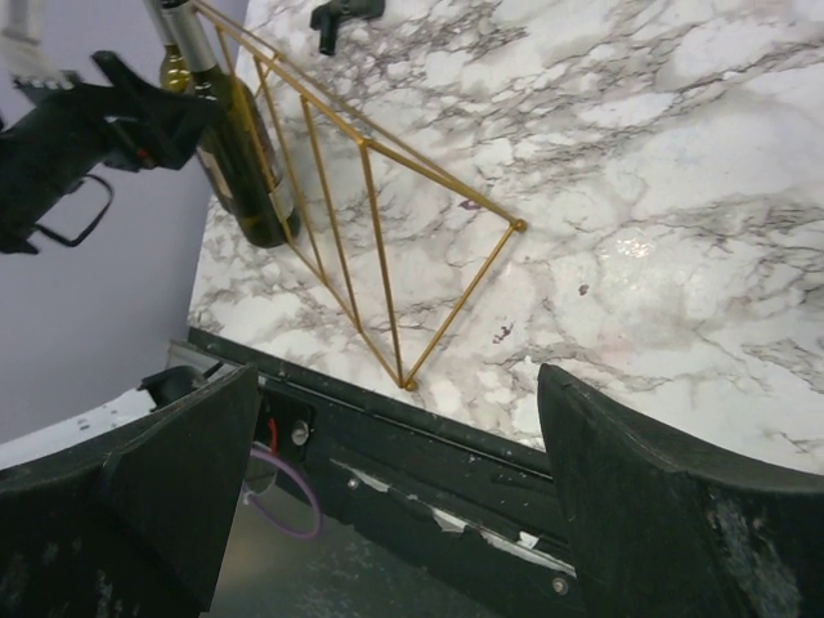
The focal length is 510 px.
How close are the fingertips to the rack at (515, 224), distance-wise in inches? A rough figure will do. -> 13 inches
